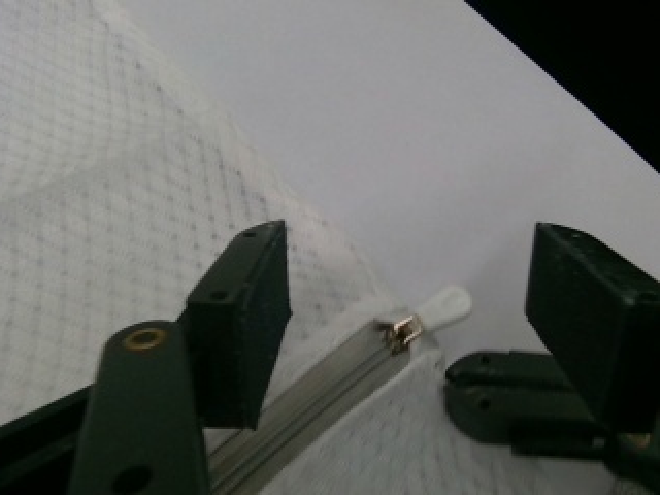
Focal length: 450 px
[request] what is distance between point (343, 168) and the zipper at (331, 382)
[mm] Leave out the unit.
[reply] 105
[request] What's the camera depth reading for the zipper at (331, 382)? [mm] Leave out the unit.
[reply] 126
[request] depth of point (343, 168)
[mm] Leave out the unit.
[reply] 201
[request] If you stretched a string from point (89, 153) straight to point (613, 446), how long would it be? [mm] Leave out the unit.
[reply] 191
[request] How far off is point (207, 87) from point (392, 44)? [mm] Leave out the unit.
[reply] 116
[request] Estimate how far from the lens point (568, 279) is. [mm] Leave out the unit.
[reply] 85
